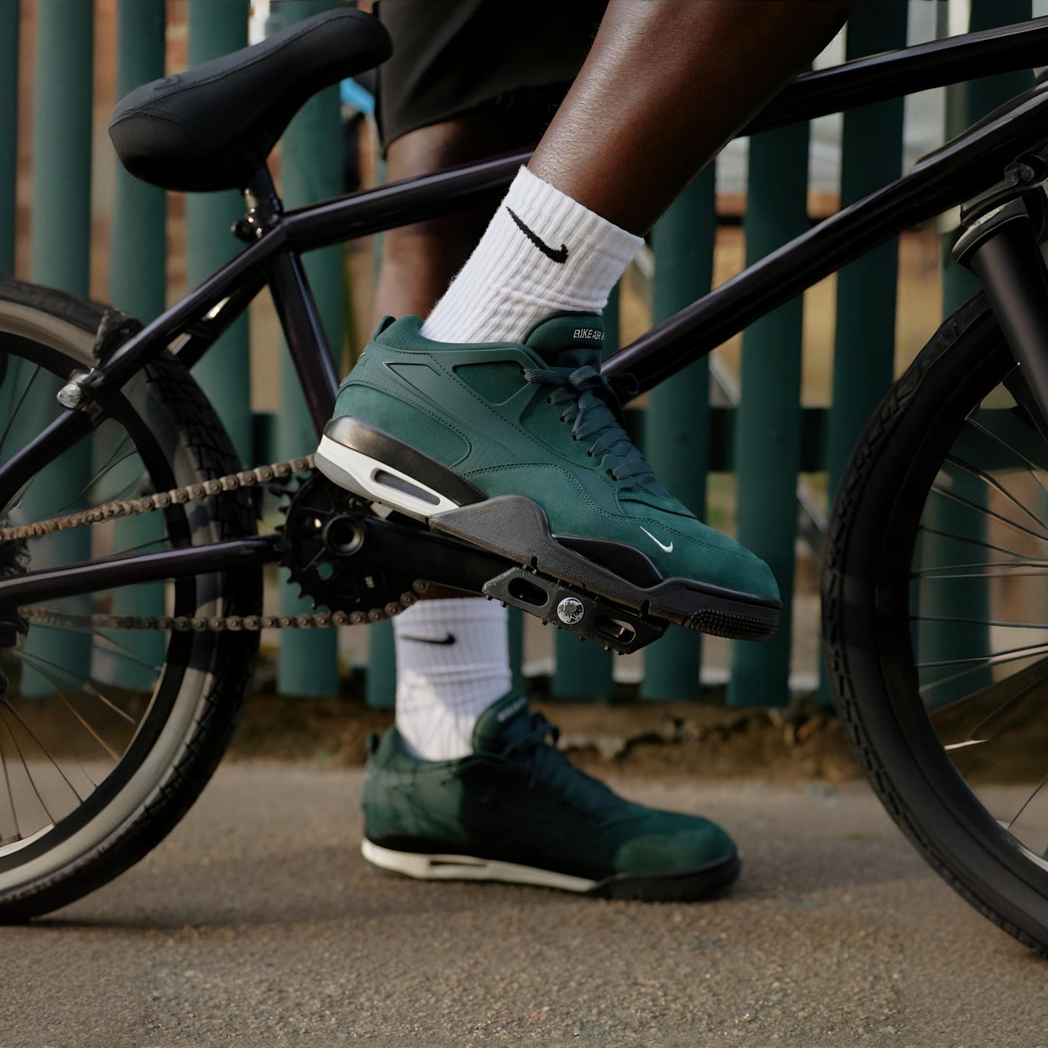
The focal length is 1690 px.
Q1. Edge to edge, how wide is the seat tube located at (304, 336) (cm)? No need to be exact.
A1. roughly 3 cm

Q2. How wide should I open the fingers to get around the white crew sock located at (529, 270) (cm)? No need to be exact.
A2. roughly 8 cm

Q3. How long is the green sneaker located at (537, 471) in reality (cm)? No need to be exact.
A3. roughly 32 cm

Q4. How long is the black rubber outsole located at (632, 883), as best you can tell (cm)? No need to be exact.
A4. roughly 28 cm

